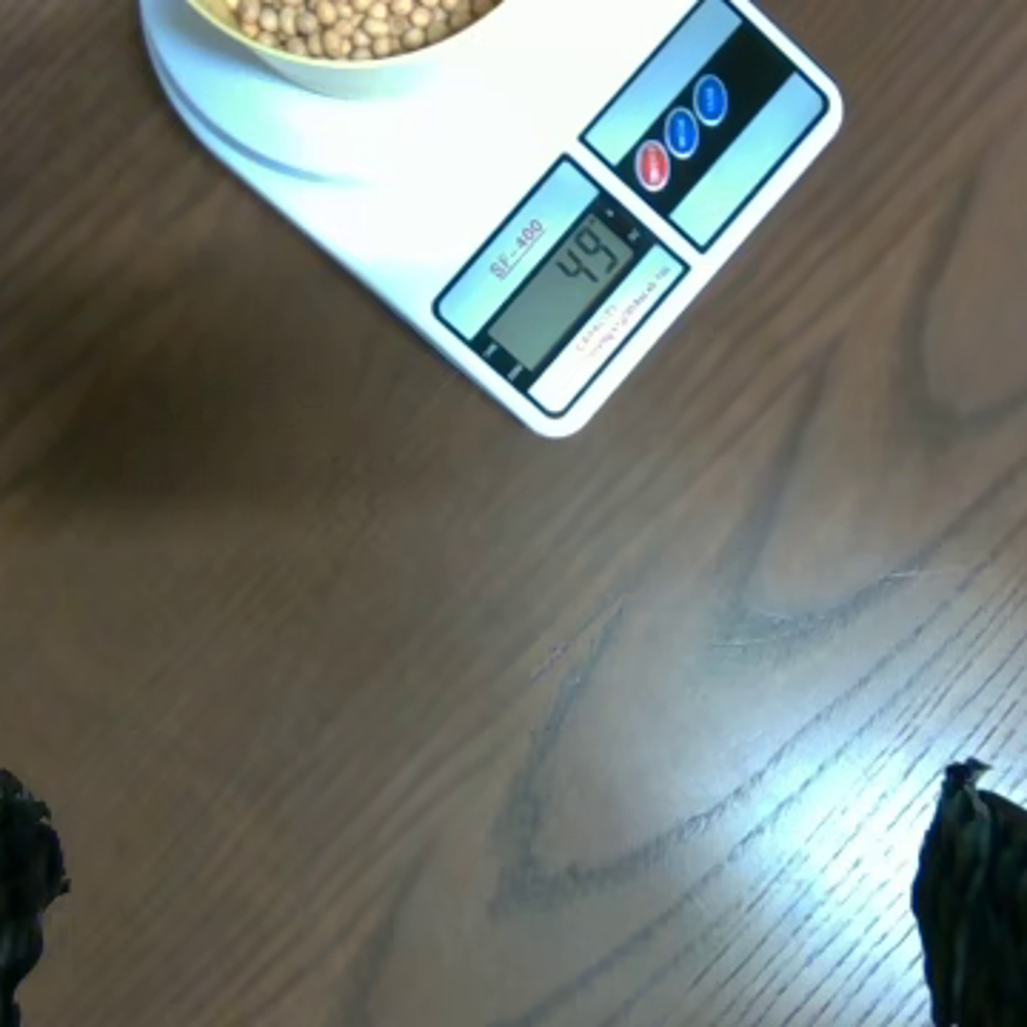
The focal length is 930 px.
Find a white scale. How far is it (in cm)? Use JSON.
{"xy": [537, 195], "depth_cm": 29.7}
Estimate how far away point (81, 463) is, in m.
0.32
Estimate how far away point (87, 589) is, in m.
0.31
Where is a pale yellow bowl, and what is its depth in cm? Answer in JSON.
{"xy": [386, 75], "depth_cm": 25.1}
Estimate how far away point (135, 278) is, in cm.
31.7
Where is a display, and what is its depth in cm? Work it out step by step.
Location: (589, 258)
Edge pixels: (511, 352), (613, 232)
Apparent size = √((613 - 511)² + (352 - 232)²) = 157 px
Real size ≈ 5.1 cm
Distance from the camera = focal length × real size / apparent size = 930 × 5.1 / 157 = 30.2 cm
